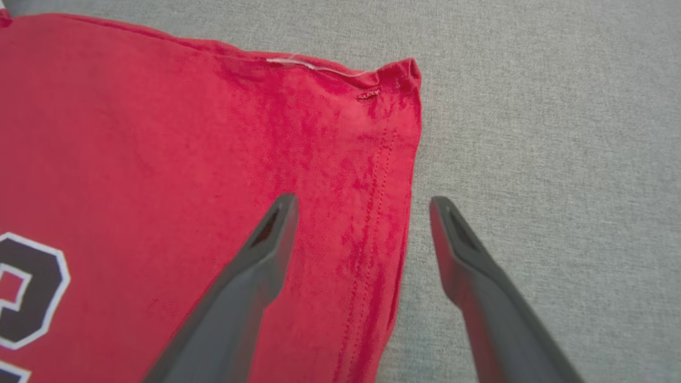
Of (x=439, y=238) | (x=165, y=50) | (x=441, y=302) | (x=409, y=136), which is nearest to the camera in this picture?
(x=439, y=238)

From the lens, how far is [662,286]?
148 mm

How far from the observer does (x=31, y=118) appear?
0.575ft

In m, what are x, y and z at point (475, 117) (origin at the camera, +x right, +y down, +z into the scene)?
(0.076, -0.041, 0.181)

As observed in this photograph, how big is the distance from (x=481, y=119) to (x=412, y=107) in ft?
0.133

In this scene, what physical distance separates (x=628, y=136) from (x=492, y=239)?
111 mm

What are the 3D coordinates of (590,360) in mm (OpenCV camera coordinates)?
(107, 72, 138)

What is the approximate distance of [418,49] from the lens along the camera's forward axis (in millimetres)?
201

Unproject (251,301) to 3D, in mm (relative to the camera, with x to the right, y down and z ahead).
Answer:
(-20, 24, 74)

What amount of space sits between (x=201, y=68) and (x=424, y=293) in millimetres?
169

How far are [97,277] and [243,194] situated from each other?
7.2cm

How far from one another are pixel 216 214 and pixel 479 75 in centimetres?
16.8

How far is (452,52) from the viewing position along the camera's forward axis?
0.659ft

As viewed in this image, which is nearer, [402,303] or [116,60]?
[402,303]

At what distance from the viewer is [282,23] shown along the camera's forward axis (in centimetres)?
20.8

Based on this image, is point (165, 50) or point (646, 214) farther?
point (165, 50)

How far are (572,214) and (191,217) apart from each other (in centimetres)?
18.5

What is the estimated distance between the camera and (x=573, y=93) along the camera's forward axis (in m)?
0.190

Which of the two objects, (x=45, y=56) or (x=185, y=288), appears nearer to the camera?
(x=185, y=288)

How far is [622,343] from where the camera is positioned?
5.52 inches

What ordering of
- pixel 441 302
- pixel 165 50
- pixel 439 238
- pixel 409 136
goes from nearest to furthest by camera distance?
pixel 439 238
pixel 441 302
pixel 409 136
pixel 165 50

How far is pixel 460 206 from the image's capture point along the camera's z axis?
161 mm

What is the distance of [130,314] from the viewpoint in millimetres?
143
